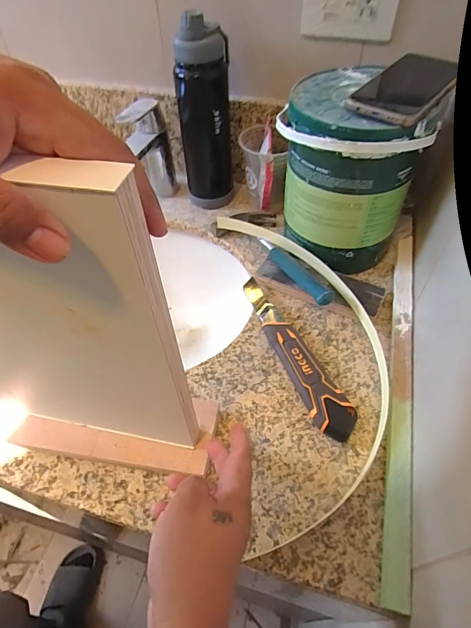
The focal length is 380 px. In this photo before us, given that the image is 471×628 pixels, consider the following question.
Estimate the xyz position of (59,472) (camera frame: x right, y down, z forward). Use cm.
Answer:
(-18.5, 16.6, 40.3)

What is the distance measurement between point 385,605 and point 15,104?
42.5 centimetres

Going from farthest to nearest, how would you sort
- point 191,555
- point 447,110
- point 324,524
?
point 447,110 > point 324,524 > point 191,555

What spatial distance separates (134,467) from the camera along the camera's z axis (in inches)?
15.77

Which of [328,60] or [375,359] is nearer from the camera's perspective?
[375,359]

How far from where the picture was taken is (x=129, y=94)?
2.141 feet

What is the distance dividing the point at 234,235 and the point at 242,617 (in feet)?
3.329

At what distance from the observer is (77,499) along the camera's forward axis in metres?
0.386

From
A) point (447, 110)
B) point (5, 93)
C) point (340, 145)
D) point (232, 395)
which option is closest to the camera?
point (5, 93)

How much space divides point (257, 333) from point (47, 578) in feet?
3.559

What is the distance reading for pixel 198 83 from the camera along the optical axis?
0.578 meters

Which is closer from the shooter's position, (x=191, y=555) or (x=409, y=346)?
(x=191, y=555)

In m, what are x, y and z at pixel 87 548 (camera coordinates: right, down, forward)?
(-0.423, 0.673, 1.099)

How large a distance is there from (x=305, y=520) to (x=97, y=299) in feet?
0.956

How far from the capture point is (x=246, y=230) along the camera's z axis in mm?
592

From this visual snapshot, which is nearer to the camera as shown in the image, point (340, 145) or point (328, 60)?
point (340, 145)

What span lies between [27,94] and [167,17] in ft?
1.846

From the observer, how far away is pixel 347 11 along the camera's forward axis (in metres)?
0.507

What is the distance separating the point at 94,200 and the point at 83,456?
1.058ft

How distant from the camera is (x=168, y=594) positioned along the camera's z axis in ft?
0.760

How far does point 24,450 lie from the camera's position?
0.419 m

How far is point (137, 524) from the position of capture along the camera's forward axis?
0.370 m

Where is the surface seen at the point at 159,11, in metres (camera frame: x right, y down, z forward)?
(-0.116, -0.461, 0.585)
